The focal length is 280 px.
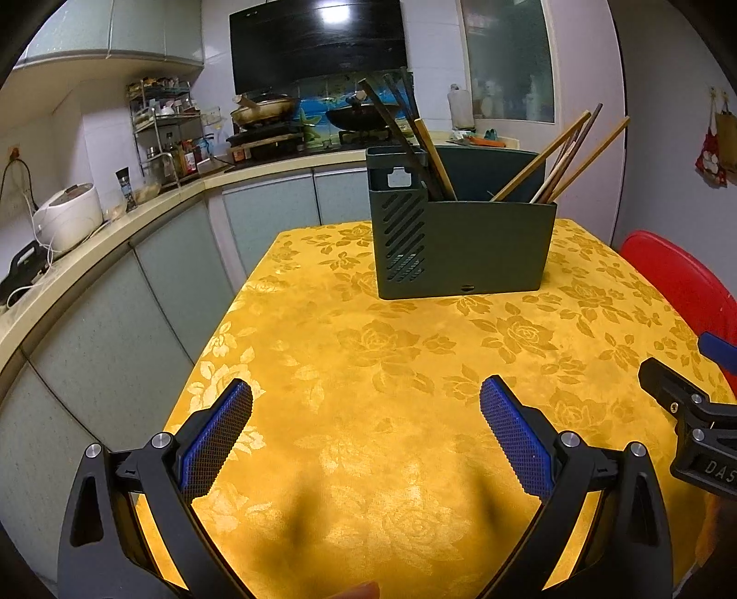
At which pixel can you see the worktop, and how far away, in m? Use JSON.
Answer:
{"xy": [368, 414], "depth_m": 0.206}

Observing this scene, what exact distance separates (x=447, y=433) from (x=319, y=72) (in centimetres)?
144.0

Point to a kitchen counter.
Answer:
(115, 230)

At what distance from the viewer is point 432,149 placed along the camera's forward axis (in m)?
0.229

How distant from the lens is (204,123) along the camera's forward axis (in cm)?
115.8

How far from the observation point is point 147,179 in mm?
918

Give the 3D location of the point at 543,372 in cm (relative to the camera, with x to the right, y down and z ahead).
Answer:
(16.0, 6.3, 21.4)

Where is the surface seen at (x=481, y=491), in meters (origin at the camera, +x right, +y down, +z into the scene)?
(0.075, 0.123, 0.143)

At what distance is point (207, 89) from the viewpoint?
1039mm

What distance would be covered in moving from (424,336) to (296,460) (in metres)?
0.164

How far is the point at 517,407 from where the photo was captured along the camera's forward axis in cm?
8.5

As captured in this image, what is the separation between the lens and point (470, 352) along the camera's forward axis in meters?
0.248

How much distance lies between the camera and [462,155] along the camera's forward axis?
0.264 metres

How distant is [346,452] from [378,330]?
134 mm

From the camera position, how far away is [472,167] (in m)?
0.271

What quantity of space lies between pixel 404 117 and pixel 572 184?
3.086 ft

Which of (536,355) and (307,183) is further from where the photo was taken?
(307,183)

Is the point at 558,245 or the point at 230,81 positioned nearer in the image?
the point at 558,245

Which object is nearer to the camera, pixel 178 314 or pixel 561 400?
pixel 561 400
